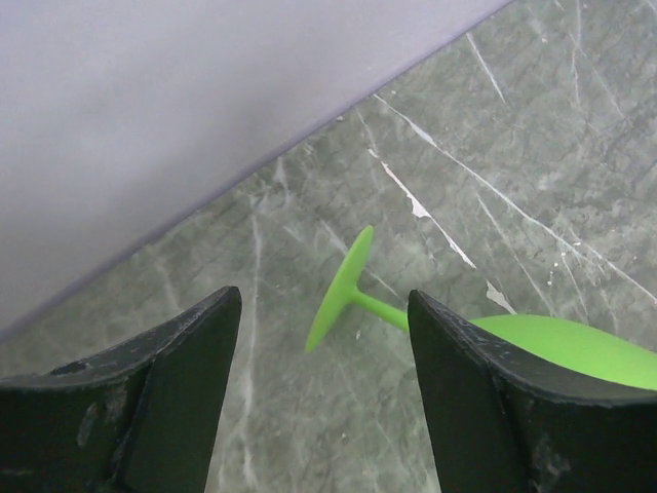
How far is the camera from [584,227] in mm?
258

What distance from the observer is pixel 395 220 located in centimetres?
26.6

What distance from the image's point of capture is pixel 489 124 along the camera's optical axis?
28.4 cm

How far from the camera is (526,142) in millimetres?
279

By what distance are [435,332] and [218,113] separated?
202mm

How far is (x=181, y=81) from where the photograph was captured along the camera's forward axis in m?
0.232

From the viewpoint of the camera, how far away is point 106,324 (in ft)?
0.833

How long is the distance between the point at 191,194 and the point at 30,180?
0.088 metres

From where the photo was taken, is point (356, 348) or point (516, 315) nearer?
point (516, 315)

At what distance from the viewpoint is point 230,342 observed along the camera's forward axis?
0.138 m

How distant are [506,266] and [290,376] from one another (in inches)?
5.95

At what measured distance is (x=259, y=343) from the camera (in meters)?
0.246

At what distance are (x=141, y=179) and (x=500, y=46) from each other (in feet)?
0.908

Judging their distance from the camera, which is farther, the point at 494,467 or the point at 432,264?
the point at 432,264

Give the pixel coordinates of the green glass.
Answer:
(345, 288)

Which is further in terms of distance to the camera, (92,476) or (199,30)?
(199,30)

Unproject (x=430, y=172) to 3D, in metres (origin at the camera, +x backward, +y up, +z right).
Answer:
(-0.275, 0.053, 0.071)

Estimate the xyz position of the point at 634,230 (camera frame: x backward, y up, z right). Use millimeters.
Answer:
(-256, 12, 198)
